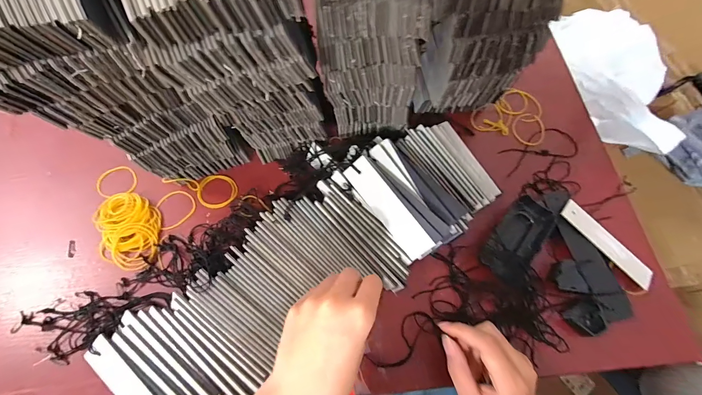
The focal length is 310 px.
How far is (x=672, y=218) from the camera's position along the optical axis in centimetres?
66.8

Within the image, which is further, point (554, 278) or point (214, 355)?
point (554, 278)

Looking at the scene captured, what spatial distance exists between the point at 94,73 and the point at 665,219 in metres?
0.98

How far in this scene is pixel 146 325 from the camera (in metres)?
0.32

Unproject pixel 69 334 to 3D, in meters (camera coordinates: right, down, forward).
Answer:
(-0.289, 0.141, 0.322)

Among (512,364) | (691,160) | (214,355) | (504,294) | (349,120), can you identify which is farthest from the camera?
(691,160)

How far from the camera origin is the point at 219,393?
0.975 feet

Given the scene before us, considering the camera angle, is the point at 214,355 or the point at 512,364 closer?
the point at 512,364

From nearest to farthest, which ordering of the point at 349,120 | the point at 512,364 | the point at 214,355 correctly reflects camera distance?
the point at 512,364 < the point at 214,355 < the point at 349,120

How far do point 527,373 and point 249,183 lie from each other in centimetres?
35.7

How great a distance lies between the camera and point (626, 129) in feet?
1.32

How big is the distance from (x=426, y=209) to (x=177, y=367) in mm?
297

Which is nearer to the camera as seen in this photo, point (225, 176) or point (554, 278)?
point (554, 278)

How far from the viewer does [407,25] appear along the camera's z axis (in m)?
0.26

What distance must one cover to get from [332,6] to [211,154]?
211mm

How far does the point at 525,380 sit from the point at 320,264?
0.695ft

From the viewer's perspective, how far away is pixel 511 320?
348 mm

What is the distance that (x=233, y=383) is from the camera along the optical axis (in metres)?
0.30

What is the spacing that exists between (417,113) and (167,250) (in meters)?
0.37

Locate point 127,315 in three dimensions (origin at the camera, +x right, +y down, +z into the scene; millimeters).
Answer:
(-227, 120, 318)

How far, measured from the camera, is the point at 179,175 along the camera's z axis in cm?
37.5

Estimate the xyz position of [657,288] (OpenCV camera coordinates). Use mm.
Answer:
(357, 106, 365)

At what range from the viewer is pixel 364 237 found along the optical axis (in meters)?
0.35
